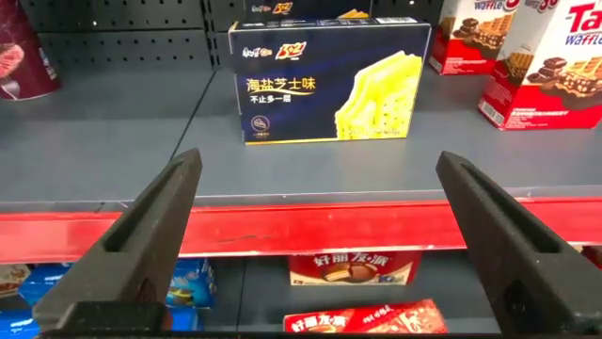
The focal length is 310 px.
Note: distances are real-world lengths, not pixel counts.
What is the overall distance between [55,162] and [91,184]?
0.191ft

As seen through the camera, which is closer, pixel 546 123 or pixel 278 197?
pixel 278 197

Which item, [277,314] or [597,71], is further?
[277,314]

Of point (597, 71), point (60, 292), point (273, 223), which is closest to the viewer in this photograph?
point (60, 292)

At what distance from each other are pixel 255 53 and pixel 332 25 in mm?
62

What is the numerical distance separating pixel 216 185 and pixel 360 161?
0.122 m

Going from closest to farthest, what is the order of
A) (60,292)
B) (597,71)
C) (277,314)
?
(60,292) < (597,71) < (277,314)

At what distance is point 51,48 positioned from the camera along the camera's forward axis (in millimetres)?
434

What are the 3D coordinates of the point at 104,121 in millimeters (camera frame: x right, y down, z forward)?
(-207, -50, 332)

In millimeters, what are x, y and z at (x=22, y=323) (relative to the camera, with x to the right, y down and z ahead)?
(-401, 226, 451)

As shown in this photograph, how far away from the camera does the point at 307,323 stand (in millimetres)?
441

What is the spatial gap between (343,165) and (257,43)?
0.119 m

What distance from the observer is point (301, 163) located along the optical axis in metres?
0.266

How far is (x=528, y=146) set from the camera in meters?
0.275

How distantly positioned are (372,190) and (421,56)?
4.72 inches

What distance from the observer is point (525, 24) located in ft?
0.830

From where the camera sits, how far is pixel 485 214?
9.0 cm

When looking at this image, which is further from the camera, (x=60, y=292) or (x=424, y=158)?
(x=424, y=158)

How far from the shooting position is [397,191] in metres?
0.235

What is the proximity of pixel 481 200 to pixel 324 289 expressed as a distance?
0.526m

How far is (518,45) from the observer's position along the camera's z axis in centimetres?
26.1

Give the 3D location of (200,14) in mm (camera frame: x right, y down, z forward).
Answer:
(-129, -206, 411)

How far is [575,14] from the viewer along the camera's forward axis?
229mm
